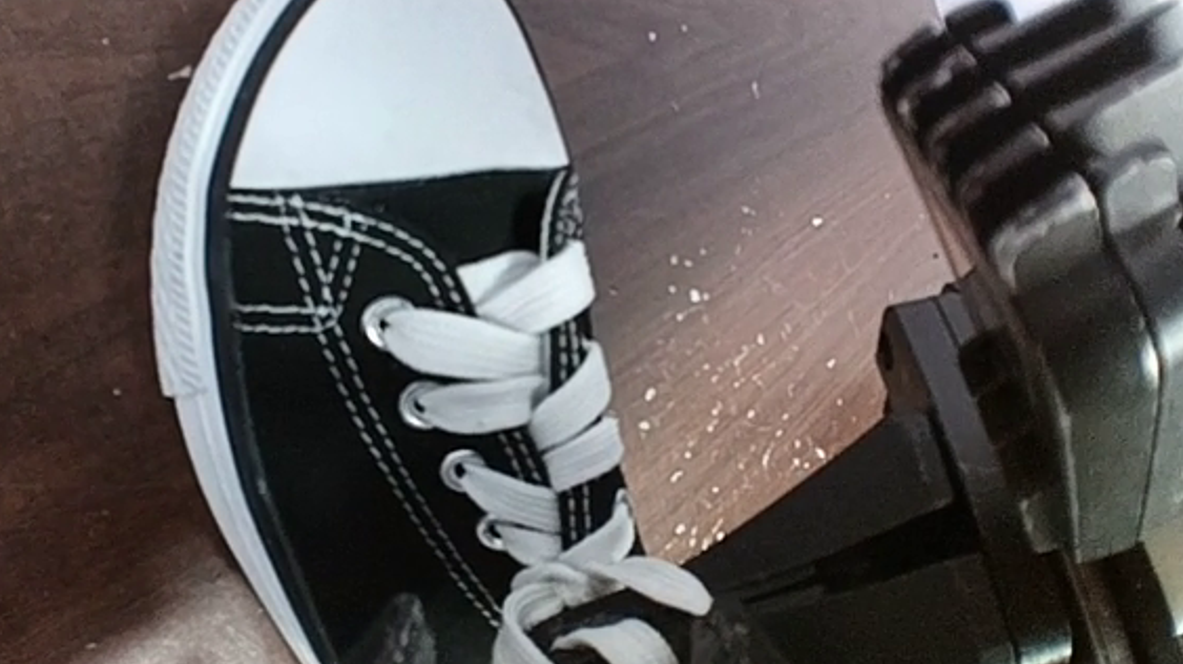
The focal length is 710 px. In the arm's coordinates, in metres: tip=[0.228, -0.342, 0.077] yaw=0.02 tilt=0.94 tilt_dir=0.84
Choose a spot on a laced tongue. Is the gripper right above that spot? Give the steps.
Laced tongue: pixel (490, 351)
Spot straight below the gripper: (414, 577)
Offset right in the image ≈ 0.004 m
Offset up in the image ≈ 0.043 m
Image right, in the arm's axes = (cos(yaw), sin(yaw)) = (cos(0.02), sin(0.02)) = (1.000, 0.020)
Image up, in the arm's axes = (-sin(yaw), cos(yaw)) = (-0.020, 1.000)
Move = offset right × image right + offset up × image up = 0.004 × (1.000, 0.020) + 0.043 × (-0.020, 1.000) = (0.003, 0.043) m
New position = tip + move = (0.228, -0.342) + (0.003, 0.043) = (0.231, -0.299) m
Length of the move = √(0.003² + 0.043²) = 0.043 m
Lined up (within 0.02 m)? 0.043 ≥ 0.02, so no
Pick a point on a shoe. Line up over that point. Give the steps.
Shoe: pixel (383, 366)
Spot straight below the gripper: (414, 577)
Offset right in the image ≈ -0.011 m
Offset up in the image ≈ 0.039 m
Image right, in the arm's axes = (cos(yaw), sin(yaw)) = (cos(0.02), sin(0.02)) = (1.000, 0.020)
Image up, in the arm's axes = (-sin(yaw), cos(yaw)) = (-0.020, 1.000)
Move = offset right × image right + offset up × image up = -0.011 × (1.000, 0.020) + 0.039 × (-0.020, 1.000) = (-0.012, 0.039) m
New position = tip + move = (0.228, -0.342) + (-0.012, 0.039) = (0.216, -0.303) m
Length of the move = √((-0.012)² + 0.039²) = 0.041 m
Lined up before the move (within 0.02 m)? 0.041 ≥ 0.02, so no
